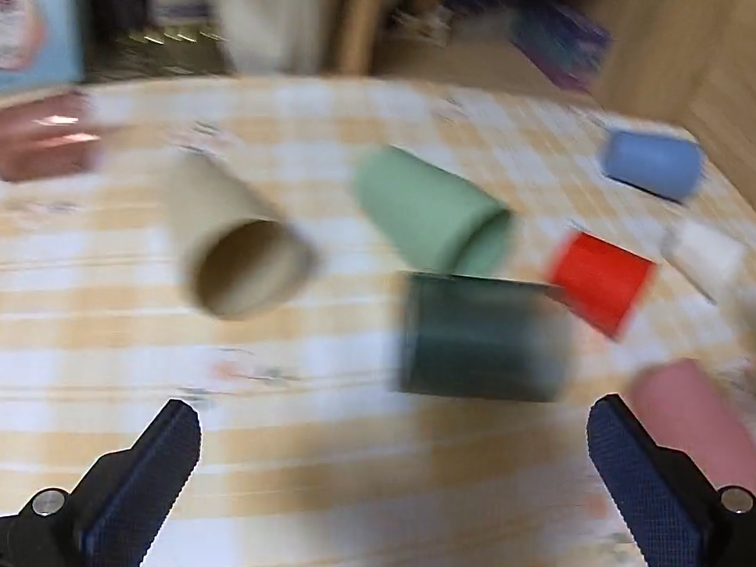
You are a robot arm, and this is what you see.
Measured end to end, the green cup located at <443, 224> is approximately 5in.
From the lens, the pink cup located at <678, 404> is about 9in away.
